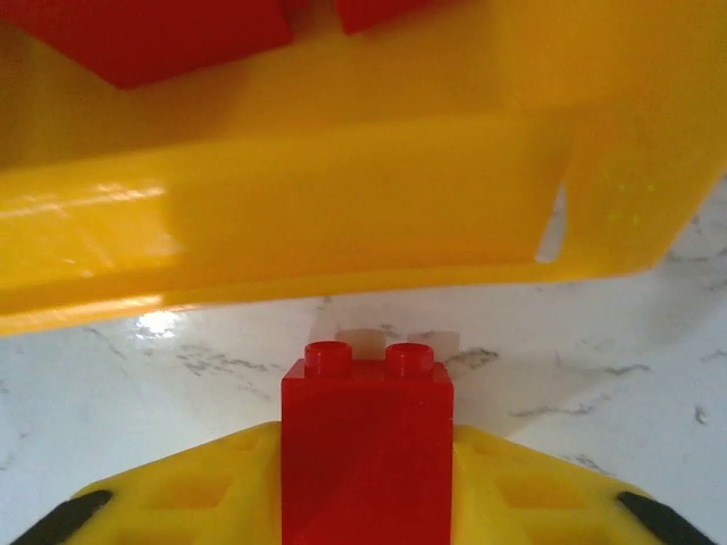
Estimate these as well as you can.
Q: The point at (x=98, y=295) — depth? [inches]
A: About 2.5 in.
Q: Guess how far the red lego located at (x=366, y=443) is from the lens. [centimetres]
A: About 8.0 cm.
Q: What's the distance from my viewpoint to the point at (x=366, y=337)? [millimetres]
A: About 96 mm.
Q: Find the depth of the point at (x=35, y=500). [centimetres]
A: About 10.7 cm.
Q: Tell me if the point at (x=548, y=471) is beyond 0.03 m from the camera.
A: Yes.
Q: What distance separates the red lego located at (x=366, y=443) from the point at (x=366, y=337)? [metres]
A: About 0.023 m.
